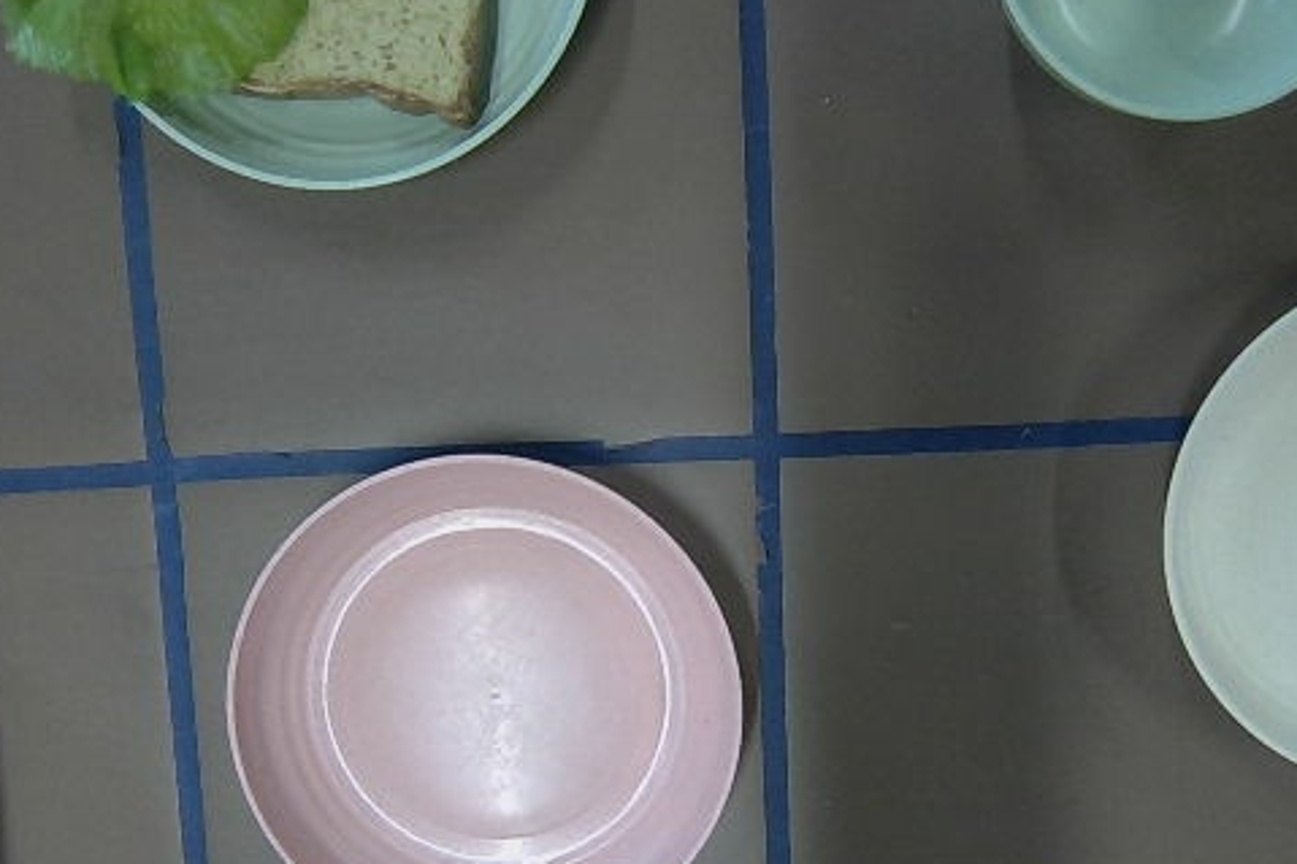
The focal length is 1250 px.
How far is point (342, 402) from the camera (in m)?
0.498
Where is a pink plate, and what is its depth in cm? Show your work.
Location: (488, 697)
Opposite edges: (228, 705), (740, 705)
Apparent size = 740 - 228 = 512 px
True size ≈ 20.6 cm
Depth = focal length * true size / apparent size = 1250 * 20.6 / 512 = 50.3 cm
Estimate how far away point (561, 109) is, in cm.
48.1
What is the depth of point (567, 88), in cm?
48.0
